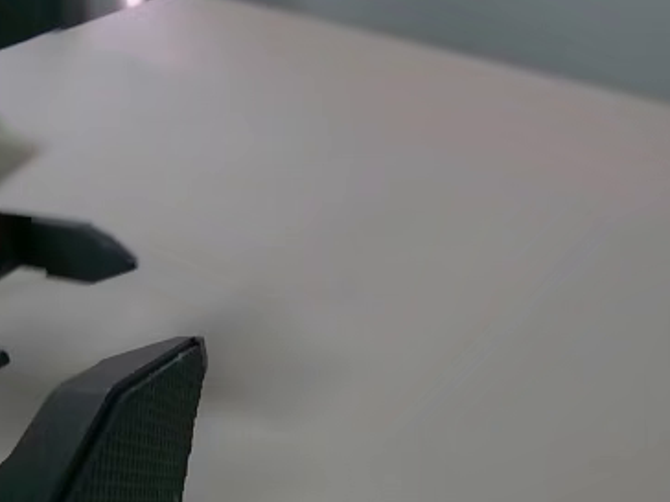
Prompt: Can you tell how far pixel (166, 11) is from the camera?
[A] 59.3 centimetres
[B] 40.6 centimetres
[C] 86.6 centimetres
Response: C

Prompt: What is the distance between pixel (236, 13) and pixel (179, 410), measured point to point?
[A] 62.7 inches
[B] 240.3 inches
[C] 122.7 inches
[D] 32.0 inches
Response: D

